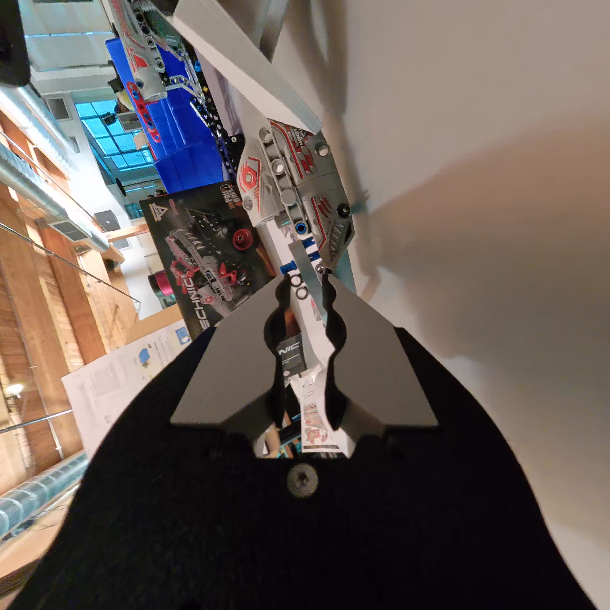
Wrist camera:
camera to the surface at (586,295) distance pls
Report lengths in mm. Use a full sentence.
The distance from the camera to the surface at (586,295) is 68 millimeters.

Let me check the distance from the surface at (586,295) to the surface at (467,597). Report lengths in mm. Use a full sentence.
A straight line from the surface at (586,295) to the surface at (467,597) would be 74 millimeters long.

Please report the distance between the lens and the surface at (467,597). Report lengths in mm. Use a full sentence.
Along the camera's viewing axis, the surface at (467,597) is 38 millimeters out.

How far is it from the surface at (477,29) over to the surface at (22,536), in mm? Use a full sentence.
The distance from the surface at (477,29) to the surface at (22,536) is 3658 millimeters.

